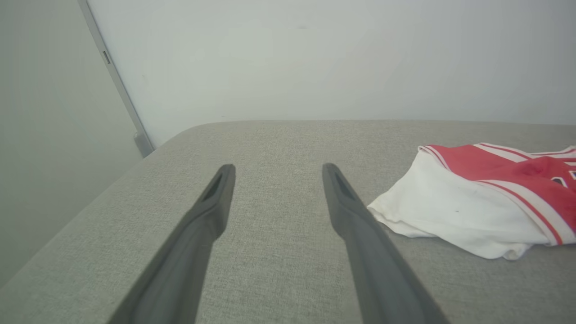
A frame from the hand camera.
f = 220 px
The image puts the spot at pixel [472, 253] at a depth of 18 cm.
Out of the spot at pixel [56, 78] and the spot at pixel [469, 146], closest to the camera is the spot at pixel [469, 146].
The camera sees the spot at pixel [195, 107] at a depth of 72 cm.
